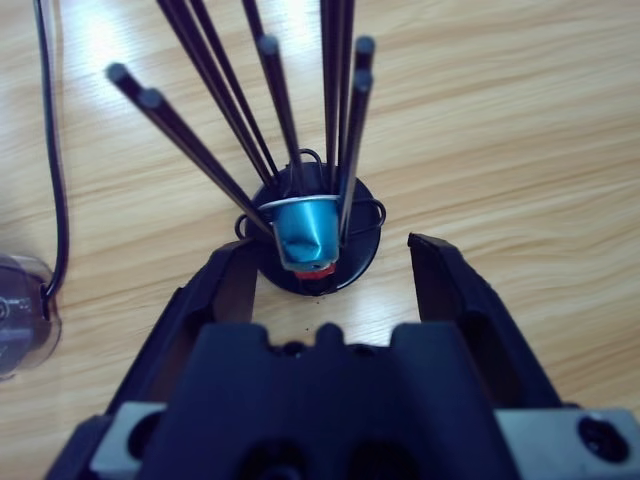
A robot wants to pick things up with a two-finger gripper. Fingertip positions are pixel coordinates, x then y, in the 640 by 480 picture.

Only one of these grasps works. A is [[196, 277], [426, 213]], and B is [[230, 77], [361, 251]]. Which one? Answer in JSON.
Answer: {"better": "B", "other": "slips"}

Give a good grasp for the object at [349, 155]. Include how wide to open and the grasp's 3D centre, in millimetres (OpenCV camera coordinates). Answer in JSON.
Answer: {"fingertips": [[259, 90], [282, 179]], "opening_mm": 27, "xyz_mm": [-15, -32, 79]}

